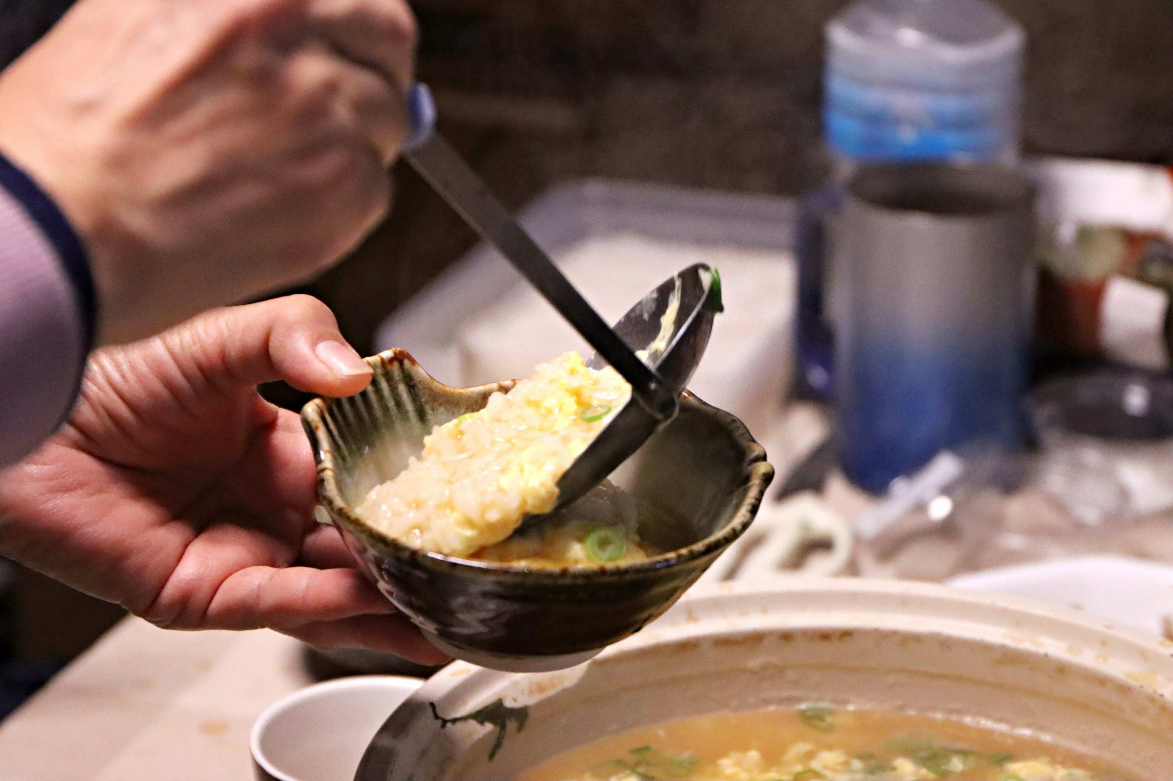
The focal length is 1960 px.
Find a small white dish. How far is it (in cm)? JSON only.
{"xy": [325, 727], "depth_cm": 70.3}
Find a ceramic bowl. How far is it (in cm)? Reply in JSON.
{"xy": [509, 596], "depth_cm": 55.7}
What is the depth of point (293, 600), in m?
0.656
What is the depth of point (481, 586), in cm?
55.5
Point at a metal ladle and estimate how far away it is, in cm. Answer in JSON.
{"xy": [579, 313], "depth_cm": 55.6}
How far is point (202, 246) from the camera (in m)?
0.524
